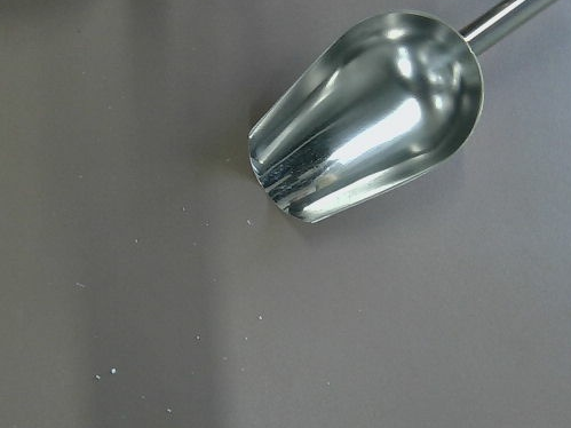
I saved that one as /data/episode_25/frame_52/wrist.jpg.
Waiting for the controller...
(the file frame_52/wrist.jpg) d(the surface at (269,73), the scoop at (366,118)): 74 mm
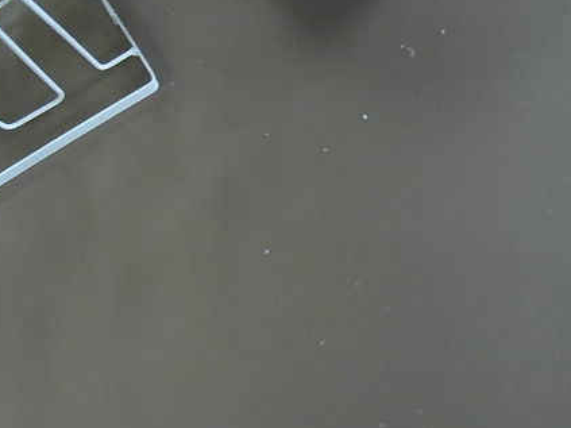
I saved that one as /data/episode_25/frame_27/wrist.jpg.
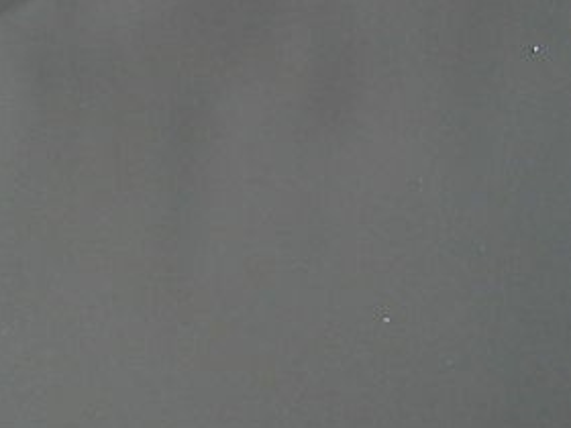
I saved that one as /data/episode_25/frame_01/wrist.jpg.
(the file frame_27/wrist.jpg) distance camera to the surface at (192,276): 399 mm
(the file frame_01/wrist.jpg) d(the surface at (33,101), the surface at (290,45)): 113 mm
